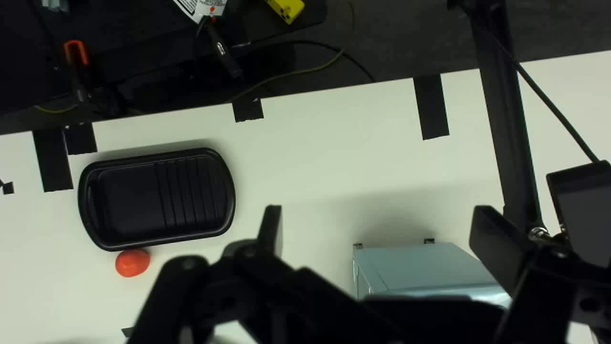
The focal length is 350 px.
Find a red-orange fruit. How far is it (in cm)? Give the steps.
Position in the image: (132, 263)
Edge pixels: (132, 248), (134, 277)
Span in pixels = √((134 - 132)² + (277 - 248)²) = 29 px
Actual span ≈ 4.7 cm
Depth = focal length · actual span / span in pixels = 350 · 4.7 / 29 = 56.7 cm
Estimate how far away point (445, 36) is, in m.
1.367
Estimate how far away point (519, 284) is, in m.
0.092
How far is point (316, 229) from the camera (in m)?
0.641
